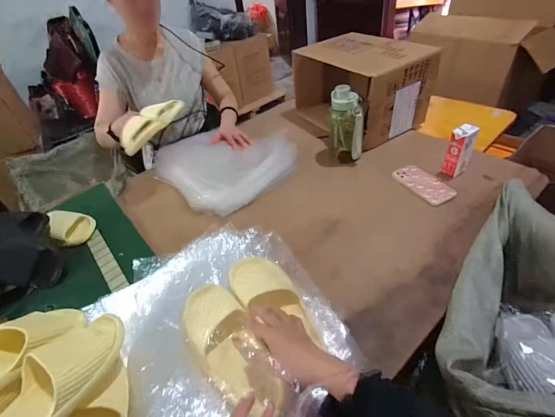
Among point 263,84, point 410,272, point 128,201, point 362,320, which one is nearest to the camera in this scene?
point 362,320

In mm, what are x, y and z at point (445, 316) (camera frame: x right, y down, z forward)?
(301, 194, 529)

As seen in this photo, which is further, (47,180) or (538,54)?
(538,54)

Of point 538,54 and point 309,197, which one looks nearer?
point 309,197

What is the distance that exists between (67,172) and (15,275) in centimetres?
71.7

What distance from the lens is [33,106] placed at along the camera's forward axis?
182.8cm

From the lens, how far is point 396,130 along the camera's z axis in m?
0.919

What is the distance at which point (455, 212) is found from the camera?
0.699 meters

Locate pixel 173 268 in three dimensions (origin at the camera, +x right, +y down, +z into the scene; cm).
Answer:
(-22.1, 12.8, 62.6)

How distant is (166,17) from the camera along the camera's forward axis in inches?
82.19

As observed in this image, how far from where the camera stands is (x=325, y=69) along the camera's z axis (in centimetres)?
105.4

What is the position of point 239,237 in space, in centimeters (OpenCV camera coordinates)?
(-8.6, 6.7, 67.3)

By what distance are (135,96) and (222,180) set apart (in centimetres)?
49.6

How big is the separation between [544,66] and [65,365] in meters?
2.090

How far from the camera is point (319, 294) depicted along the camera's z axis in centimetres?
57.4

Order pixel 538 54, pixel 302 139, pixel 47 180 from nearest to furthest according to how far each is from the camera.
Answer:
pixel 302 139, pixel 47 180, pixel 538 54

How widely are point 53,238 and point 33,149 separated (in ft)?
3.660

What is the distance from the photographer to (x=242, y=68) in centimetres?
223.5

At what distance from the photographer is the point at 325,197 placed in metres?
0.794

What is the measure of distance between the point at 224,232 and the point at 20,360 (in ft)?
1.301

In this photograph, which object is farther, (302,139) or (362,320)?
(302,139)

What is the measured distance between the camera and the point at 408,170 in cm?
81.3

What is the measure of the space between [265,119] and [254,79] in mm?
1445
